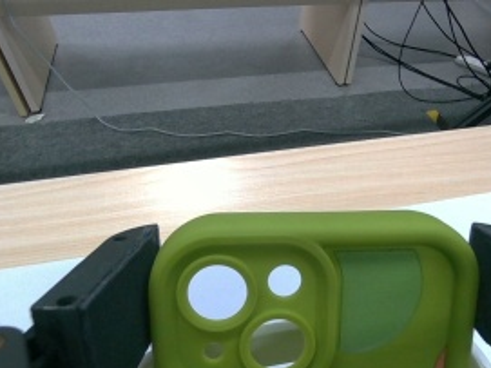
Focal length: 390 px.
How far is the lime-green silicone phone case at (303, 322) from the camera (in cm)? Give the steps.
Real size ≈ 6.6 cm
Edge pixels: (153, 322), (471, 322)
Apparent size = 471 - 153 = 318 px
Distance from the camera = focal length × real size / apparent size = 390 × 6.6 / 318 = 8.1 cm
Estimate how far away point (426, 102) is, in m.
1.561
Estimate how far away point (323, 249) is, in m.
0.076
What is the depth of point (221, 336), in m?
0.077
